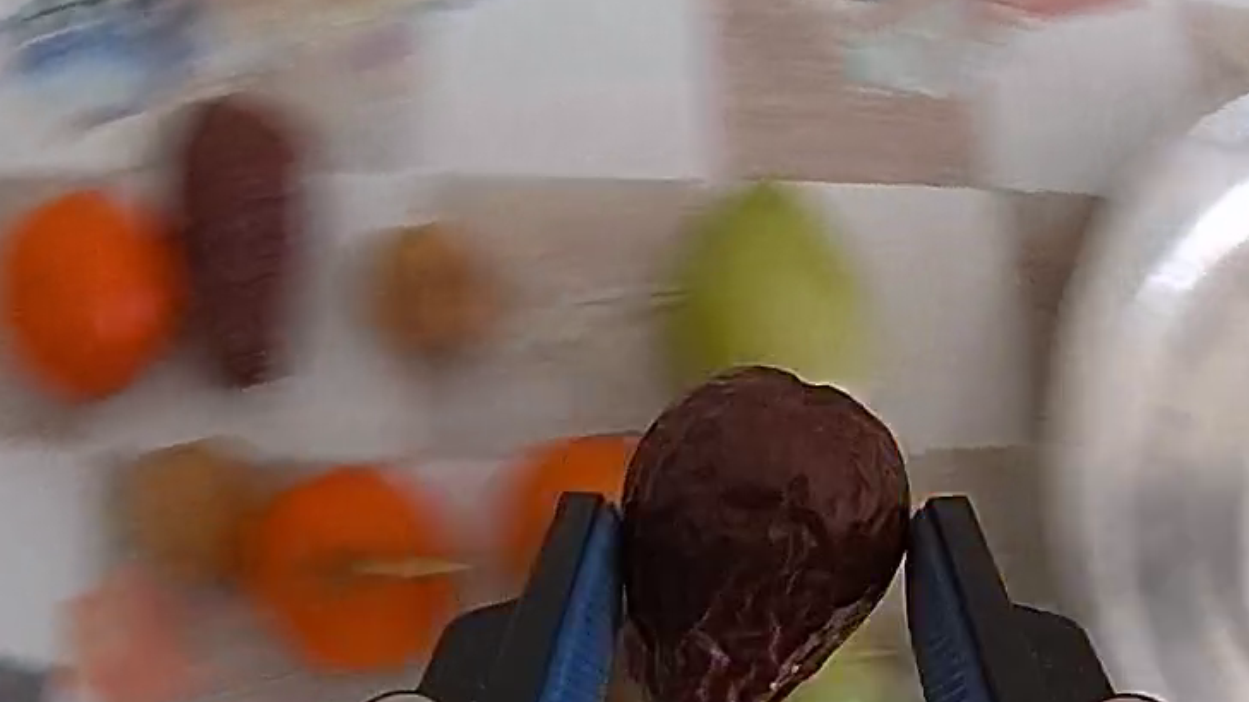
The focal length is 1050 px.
nearer the camera, the dark wrinkled date near 766,495 or the orange near 81,271: The dark wrinkled date.
the small brown nut near 434,286 distance from viewpoint: 19 cm.
dist the small brown nut near 434,286 to the dark wrinkled date near 766,495: 10 cm.
